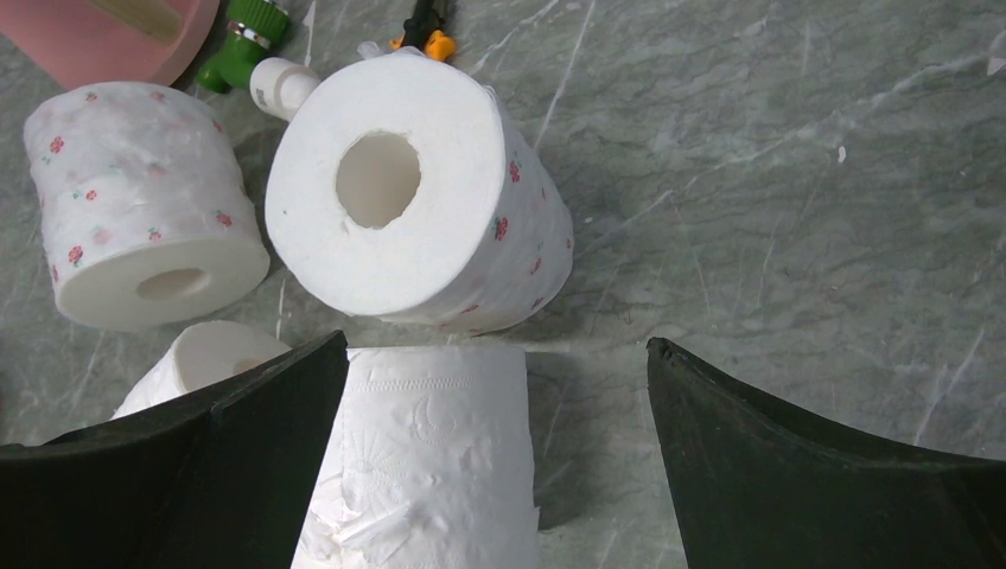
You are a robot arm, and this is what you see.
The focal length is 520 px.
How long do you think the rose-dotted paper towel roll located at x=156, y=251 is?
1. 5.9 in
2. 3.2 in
1.
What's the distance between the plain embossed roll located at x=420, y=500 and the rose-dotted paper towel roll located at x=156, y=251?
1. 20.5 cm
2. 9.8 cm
1.
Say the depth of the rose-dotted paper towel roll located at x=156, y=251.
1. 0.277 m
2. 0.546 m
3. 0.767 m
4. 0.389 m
1.
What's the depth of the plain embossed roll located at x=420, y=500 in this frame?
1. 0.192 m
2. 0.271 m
1.
